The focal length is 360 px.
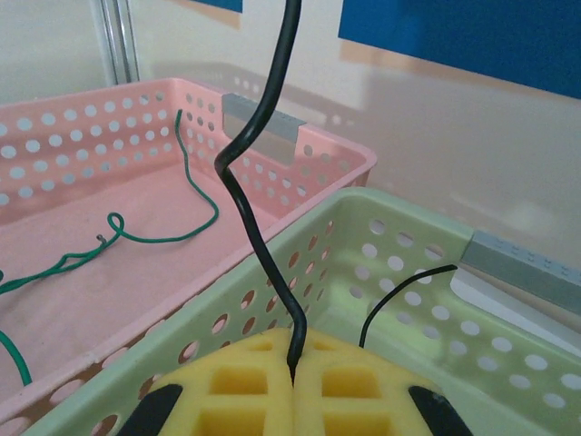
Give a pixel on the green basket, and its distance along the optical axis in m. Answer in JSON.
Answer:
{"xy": [381, 204], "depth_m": 0.172}

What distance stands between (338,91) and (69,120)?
213mm

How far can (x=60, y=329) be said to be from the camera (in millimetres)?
190

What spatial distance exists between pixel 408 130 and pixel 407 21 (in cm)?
7.7

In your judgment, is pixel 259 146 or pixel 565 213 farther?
pixel 259 146

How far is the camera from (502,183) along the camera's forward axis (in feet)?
0.81

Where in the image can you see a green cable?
(180, 239)

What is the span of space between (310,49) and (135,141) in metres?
0.17

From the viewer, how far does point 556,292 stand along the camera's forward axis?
137 mm

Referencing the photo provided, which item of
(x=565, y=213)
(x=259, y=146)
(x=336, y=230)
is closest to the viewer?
(x=336, y=230)

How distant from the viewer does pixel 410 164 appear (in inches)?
11.36

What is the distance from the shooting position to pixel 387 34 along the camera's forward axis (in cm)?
26.2

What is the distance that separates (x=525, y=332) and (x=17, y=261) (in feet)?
0.94

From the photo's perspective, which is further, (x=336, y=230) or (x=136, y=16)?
(x=136, y=16)

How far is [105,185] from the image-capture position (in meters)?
0.29

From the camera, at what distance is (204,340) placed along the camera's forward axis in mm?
123

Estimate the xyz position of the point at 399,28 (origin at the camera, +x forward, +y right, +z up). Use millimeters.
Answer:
(254, 80, 136)

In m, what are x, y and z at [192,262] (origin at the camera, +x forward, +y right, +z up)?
(0.239, -0.065, -0.030)

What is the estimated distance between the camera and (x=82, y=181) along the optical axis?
279 mm
